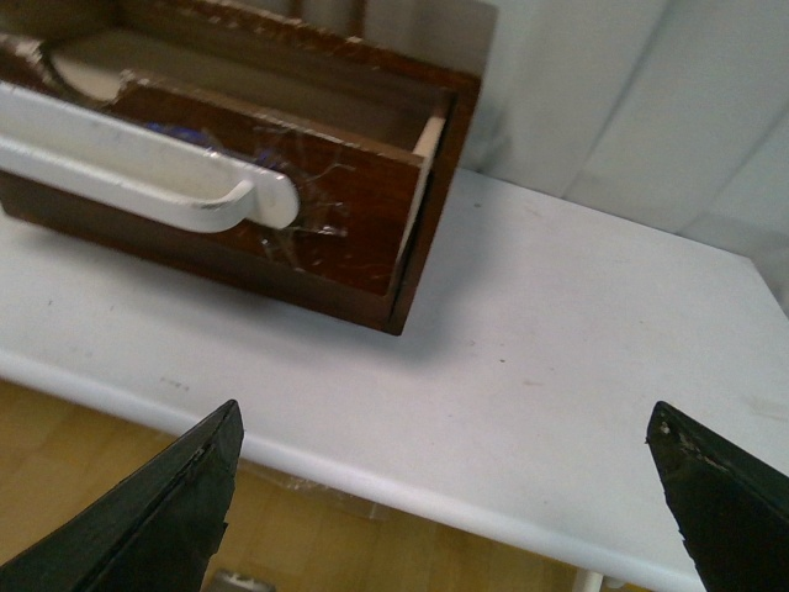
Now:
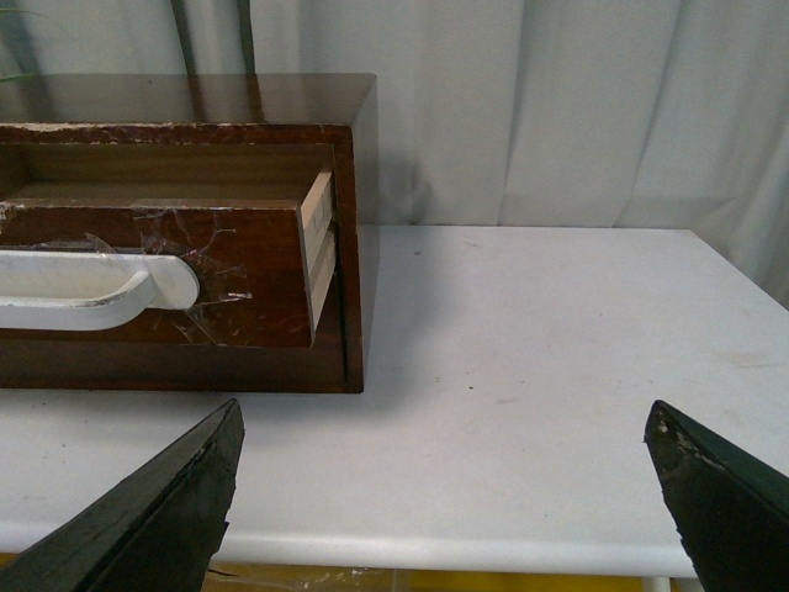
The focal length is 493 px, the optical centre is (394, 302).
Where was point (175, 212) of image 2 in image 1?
[299, 134]
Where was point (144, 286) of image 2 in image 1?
[247, 199]
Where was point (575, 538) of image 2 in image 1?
[565, 529]
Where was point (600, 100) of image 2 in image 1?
[718, 102]
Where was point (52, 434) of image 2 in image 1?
[101, 294]
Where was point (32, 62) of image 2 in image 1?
out of view
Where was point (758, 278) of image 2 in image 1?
out of view
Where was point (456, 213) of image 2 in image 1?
[526, 176]
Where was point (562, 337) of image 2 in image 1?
[599, 334]
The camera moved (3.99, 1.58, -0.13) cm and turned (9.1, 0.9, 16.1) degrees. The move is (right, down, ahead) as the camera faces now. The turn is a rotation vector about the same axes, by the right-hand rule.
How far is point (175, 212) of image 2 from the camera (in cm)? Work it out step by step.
Match in image 1: (299, 134)
Lens distortion: small
Corrected for the turn = (299, 134) rotated by (-9.1, -0.9, -16.1) degrees = (264, 249)
Shift in x = 264 - 175 = 89 px
Pixels from centre = 264 - 394 = -130 px
Depth = (focal length * move right - pixels from centre * move ahead) / shift = (493 * 3.99 - (-130) * (-0.13)) / 89 = (1967.07 - 16.9) / 89 = 1950.17 / 89 = 21.9 cm
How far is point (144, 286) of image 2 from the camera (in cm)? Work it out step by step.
Match in image 1: (247, 199)
Lens distortion: small
Corrected for the turn = (247, 199) rotated by (-9.1, -0.9, -16.1) degrees = (229, 323)
Shift in x = 229 - 144 = 85 px
Pixels from centre = 229 - 394 = -165 px
Depth = (focal length * move right - pixels from centre * move ahead) / shift = (493 * 3.99 - (-165) * (-0.13)) / 85 = (1967.07 - 21.45) / 85 = 1945.62 / 85 = 22.9 cm
